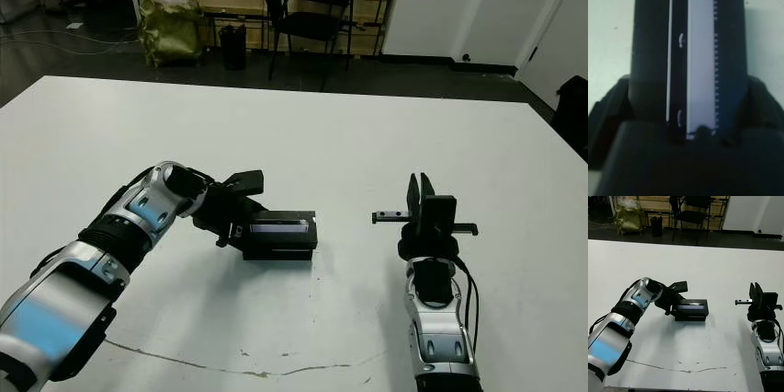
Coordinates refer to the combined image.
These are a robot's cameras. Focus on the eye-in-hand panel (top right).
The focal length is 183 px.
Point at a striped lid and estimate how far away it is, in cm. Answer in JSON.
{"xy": [699, 42], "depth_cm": 8.7}
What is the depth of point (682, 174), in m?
0.047
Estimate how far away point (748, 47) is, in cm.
13.0
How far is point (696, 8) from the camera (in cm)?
8.9
